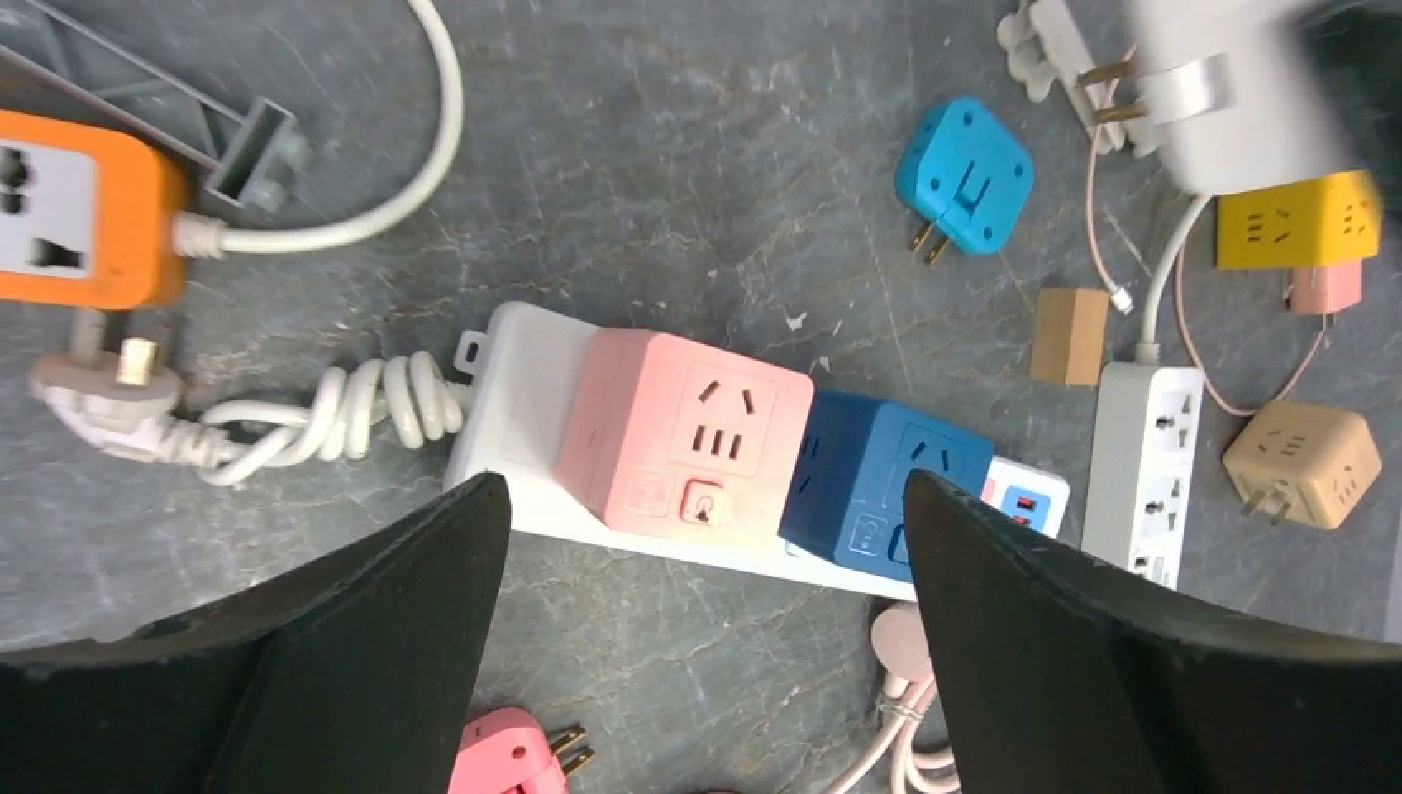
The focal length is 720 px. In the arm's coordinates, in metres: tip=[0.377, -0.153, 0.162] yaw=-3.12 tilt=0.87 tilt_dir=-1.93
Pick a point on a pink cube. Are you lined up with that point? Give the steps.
Pink cube: pixel (686, 430)
Spot straight below the gripper: (615, 445)
Gap right in the picture ≈ 0.021 m
Gap up in the picture ≈ 0.004 m
Picture right, in the arm's axes = (cos(yaw), sin(yaw)) = (cos(-3.12), sin(-3.12)) = (-1.000, -0.022)
Picture up, in the arm's axes = (-sin(yaw), cos(yaw)) = (0.022, -1.000)
Move = gap right · picture right + gap up · picture up = 0.021 · (-1.000, -0.022) + 0.004 · (0.022, -1.000) = (-0.021, -0.004) m
Target = tip + move = (0.377, -0.153) + (-0.021, -0.004) = (0.356, -0.157) m
Distance to move = √((-0.021)² + (-0.004)²) = 0.021 m
Lined up (within 0.02 m)? 0.021 ≥ 0.02, so no
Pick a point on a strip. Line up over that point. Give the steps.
Strip: pixel (513, 397)
Spot straight below the gripper: (615, 445)
Gap right in the picture ≈ -0.020 m
Gap up in the picture ≈ 0.009 m
Picture right, in the arm's axes = (cos(yaw), sin(yaw)) = (cos(-3.12), sin(-3.12)) = (-1.000, -0.022)
Picture up, in the arm's axes = (-sin(yaw), cos(yaw)) = (0.022, -1.000)
Move = gap right · picture right + gap up · picture up = -0.020 · (-1.000, -0.022) + 0.009 · (0.022, -1.000) = (0.020, -0.009) m
Target = tip + move = (0.377, -0.153) + (0.020, -0.009) = (0.397, -0.162) m
Distance to move = √(0.020² + (-0.009)²) = 0.022 m
Lined up to begin with (within 0.02 m)? 0.022 ≥ 0.02, so no
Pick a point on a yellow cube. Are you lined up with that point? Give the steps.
Yellow cube: pixel (1298, 219)
Spot straight below the gripper: (615, 445)
Gap right in the picture ≈ 0.413 m
Gap up in the picture ≈ 0.095 m
Picture right, in the arm's axes = (cos(yaw), sin(yaw)) = (cos(-3.12), sin(-3.12)) = (-1.000, -0.022)
Picture up, in the arm's axes = (-sin(yaw), cos(yaw)) = (0.022, -1.000)
Move = gap right · picture right + gap up · picture up = 0.413 · (-1.000, -0.022) + 0.095 · (0.022, -1.000) = (-0.411, -0.104) m
Target = tip + move = (0.377, -0.153) + (-0.411, -0.104) = (-0.034, -0.257) m
Distance to move = √((-0.411)² + (-0.104)²) = 0.424 m
Lined up (within 0.02 m)? 0.424 ≥ 0.02, so no
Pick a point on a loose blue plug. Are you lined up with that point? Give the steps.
Loose blue plug: pixel (964, 174)
Spot straight below the gripper: (615, 445)
Gap right in the picture ≈ 0.191 m
Gap up in the picture ≈ 0.106 m
Picture right, in the arm's axes = (cos(yaw), sin(yaw)) = (cos(-3.12), sin(-3.12)) = (-1.000, -0.022)
Picture up, in the arm's axes = (-sin(yaw), cos(yaw)) = (0.022, -1.000)
Move = gap right · picture right + gap up · picture up = 0.191 · (-1.000, -0.022) + 0.106 · (0.022, -1.000) = (-0.189, -0.110) m
Target = tip + move = (0.377, -0.153) + (-0.189, -0.110) = (0.188, -0.263) m
Distance to move = √((-0.189)² + (-0.110)²) = 0.219 m
Lined up (within 0.02 m)? 0.219 ≥ 0.02, so no
